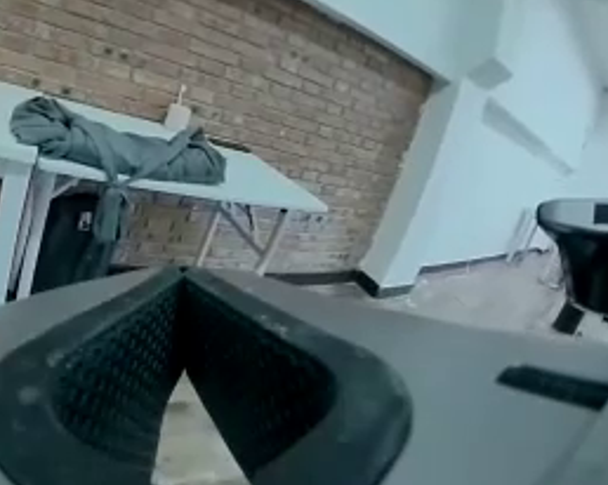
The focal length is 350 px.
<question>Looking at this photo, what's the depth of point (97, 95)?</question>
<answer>0.99 metres</answer>
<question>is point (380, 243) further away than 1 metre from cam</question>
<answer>yep</answer>
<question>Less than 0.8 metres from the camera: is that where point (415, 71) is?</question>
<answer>nope</answer>
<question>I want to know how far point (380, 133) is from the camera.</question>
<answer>2.05 metres</answer>
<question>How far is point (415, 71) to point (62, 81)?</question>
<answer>1.93 metres</answer>
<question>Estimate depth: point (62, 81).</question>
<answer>0.89 metres</answer>
